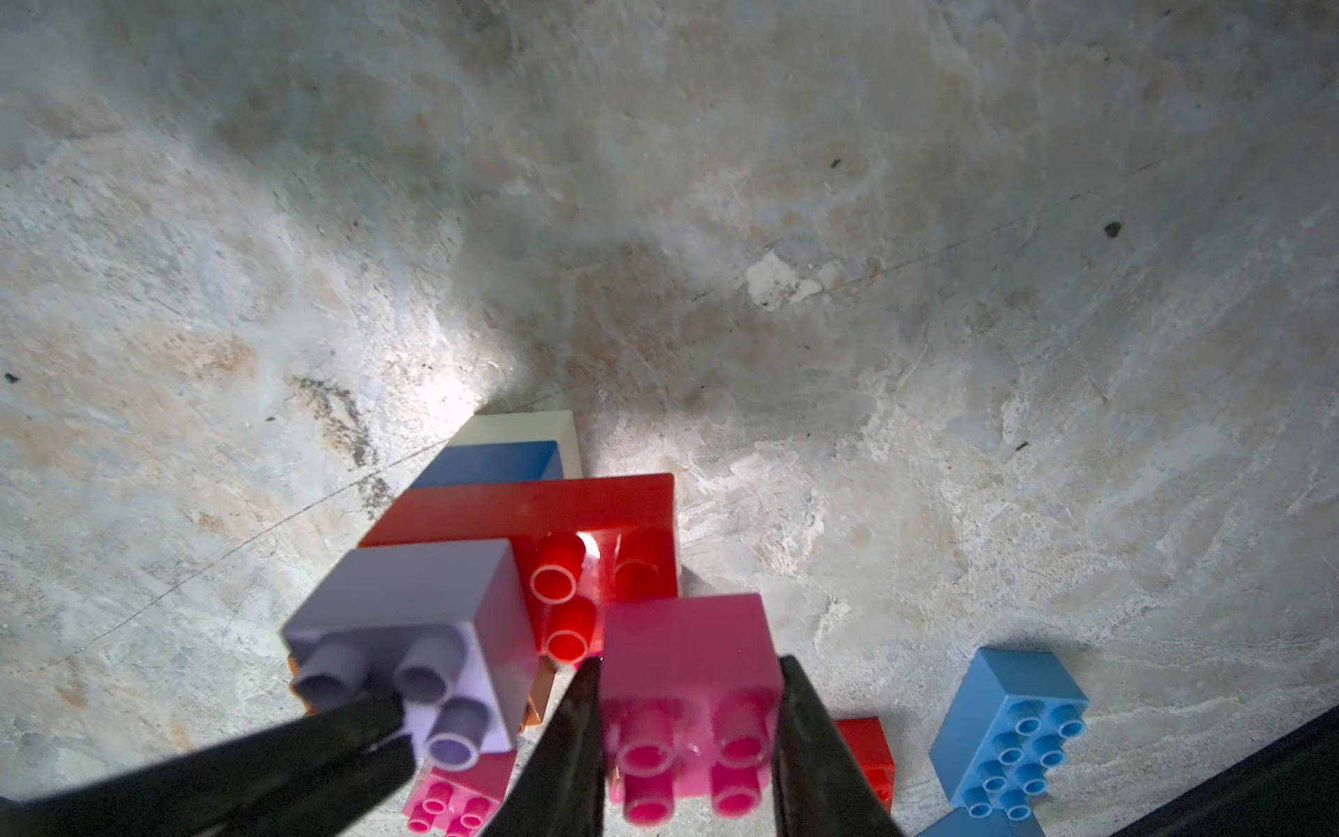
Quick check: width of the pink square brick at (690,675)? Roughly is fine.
3 cm
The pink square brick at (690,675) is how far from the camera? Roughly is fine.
8 cm
